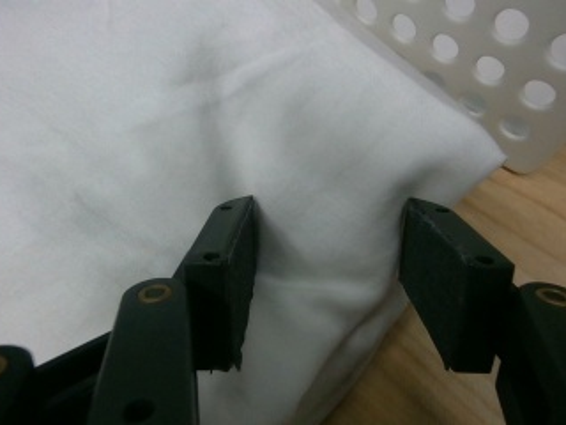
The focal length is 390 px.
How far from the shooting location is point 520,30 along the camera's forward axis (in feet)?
0.338

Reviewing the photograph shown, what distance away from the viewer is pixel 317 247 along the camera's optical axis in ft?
0.328

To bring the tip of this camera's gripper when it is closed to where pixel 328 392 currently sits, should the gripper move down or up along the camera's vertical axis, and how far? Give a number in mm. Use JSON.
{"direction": "down", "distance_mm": 37}

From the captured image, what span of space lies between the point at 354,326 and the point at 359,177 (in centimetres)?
3.8

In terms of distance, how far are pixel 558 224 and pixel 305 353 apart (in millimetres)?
102

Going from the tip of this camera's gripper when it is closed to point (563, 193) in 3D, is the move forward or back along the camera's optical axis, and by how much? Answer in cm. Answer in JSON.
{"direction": "forward", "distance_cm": 2.2}

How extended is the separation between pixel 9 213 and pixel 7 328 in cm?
4.5

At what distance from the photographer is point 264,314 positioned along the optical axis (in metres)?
0.100

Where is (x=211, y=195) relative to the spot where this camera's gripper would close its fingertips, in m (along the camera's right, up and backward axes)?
(-0.033, 0.014, -0.008)

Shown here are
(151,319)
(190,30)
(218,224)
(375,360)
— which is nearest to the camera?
(151,319)

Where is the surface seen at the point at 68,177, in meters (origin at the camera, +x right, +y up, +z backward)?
(-0.079, 0.013, -0.141)

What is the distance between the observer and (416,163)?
0.326 feet

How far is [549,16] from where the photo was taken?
9.5 centimetres

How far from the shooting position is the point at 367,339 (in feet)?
0.327

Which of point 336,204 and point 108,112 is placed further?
point 108,112

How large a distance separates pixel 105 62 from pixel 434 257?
0.472 feet

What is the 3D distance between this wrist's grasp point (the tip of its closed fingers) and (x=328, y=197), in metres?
0.016

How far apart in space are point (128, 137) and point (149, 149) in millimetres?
12

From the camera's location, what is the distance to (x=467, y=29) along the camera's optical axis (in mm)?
114

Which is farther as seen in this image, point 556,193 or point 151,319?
point 556,193

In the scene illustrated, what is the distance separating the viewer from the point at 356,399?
0.102m

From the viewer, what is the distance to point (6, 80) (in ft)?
0.559

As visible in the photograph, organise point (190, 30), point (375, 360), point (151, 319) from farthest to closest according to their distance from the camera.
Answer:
point (190, 30) → point (375, 360) → point (151, 319)

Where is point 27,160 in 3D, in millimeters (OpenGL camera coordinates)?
(-101, 21, -152)

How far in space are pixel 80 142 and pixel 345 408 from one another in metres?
0.131

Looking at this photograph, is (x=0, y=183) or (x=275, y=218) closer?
(x=275, y=218)

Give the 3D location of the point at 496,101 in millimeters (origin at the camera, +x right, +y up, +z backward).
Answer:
(71, 37, -126)
